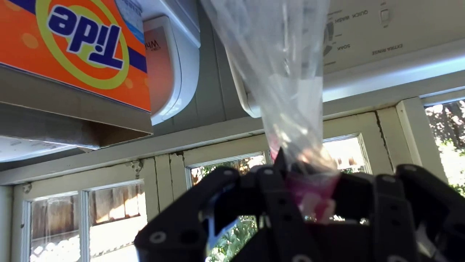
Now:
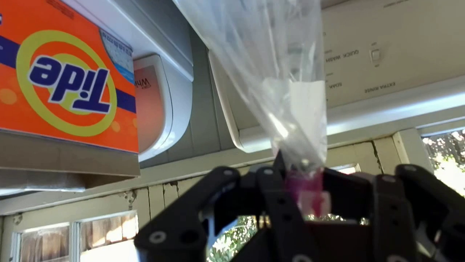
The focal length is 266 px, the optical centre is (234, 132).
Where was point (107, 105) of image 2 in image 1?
[120, 62]
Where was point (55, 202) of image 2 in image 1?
[63, 171]
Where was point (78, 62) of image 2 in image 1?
[92, 15]
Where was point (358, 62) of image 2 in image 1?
[367, 23]
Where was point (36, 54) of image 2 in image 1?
[53, 2]
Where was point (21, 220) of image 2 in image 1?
[31, 189]
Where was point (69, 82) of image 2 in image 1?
[85, 34]
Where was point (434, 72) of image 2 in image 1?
[442, 33]
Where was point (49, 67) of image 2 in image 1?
[66, 17]
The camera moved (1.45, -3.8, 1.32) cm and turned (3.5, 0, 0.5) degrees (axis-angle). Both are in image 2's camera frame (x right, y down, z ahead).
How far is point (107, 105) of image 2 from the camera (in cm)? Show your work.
Same point in image 1: (120, 62)
Lens distortion: small
Corrected for the turn = (120, 62) rotated by (-3.5, 0, -0.5) degrees = (121, 80)
Shift in y = 80 - 105 = -25 px
Pixels from centre = 80 - 132 = -52 px
Depth = (focal length * move down - pixels from centre * move ahead) / shift = (266 * (-3.8) - (-52) * 1.32) / (-25) = (-1010.8 - (-68.64)) / (-25) = -942.16 / (-25) = 37.7 cm
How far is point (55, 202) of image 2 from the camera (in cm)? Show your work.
Same point in image 1: (63, 171)
Lens distortion: small
Corrected for the turn = (63, 171) rotated by (-3.5, 0, -0.5) degrees = (62, 189)
Shift in y = 189 - 202 = -13 px
Pixels from centre = 189 - 132 = 57 px
Depth = (focal length * move down - pixels from centre * move ahead) / shift = (266 * (-3.8) - 57 * 1.32) / (-13) = (-1010.8 - 75.24) / (-13) = -1086.04 / (-13) = 83.5 cm
